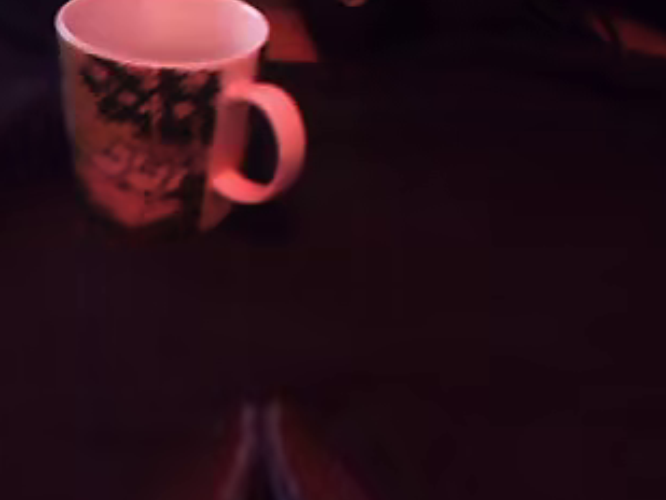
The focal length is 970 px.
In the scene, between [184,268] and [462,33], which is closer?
[184,268]

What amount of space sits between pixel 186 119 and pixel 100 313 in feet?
0.262

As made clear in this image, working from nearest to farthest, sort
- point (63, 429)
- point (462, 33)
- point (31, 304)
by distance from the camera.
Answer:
point (63, 429)
point (31, 304)
point (462, 33)

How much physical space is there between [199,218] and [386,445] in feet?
0.420

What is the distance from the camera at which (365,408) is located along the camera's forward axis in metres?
0.318

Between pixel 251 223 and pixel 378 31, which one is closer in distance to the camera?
pixel 251 223

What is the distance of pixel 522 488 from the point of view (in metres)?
0.301

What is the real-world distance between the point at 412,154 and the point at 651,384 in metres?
0.152

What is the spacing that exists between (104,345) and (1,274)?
0.054m

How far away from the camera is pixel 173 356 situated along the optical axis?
0.324 m

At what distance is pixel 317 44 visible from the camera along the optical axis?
55.5cm

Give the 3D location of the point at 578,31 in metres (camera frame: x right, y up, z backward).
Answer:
(0.141, 0.128, -0.584)

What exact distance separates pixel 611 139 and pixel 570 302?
5.00 inches

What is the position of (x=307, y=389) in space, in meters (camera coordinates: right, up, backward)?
(-0.009, -0.046, -0.321)

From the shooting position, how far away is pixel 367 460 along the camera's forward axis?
300 millimetres

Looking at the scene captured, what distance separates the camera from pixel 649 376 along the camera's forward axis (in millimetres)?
350

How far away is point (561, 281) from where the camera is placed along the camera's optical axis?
38.6cm

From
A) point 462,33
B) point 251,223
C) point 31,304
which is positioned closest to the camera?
point 31,304

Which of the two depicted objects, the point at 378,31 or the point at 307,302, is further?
the point at 378,31

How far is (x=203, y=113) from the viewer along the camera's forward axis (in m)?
0.359

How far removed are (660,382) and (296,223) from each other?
0.145m

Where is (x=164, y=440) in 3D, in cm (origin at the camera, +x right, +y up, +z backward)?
(-5.1, -5.8, -29.4)

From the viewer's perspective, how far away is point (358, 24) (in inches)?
22.50
